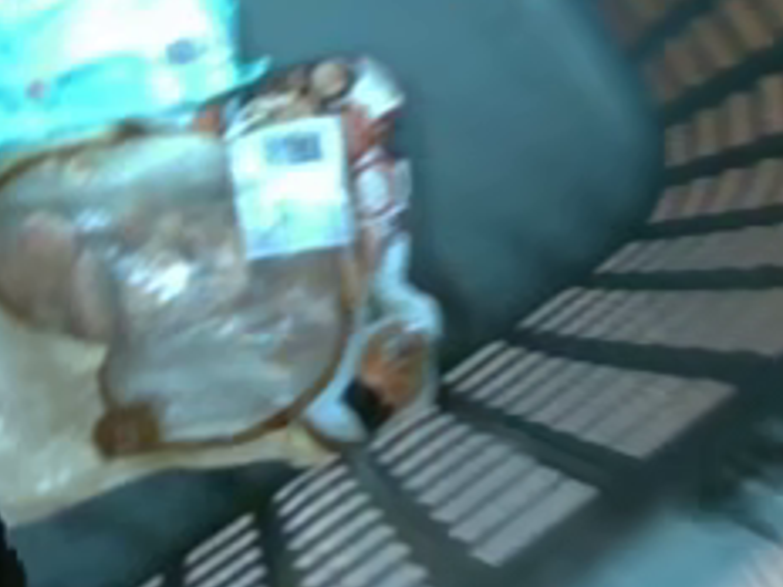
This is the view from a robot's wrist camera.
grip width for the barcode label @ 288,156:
3.9 centimeters
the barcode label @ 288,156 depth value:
40.5 centimeters
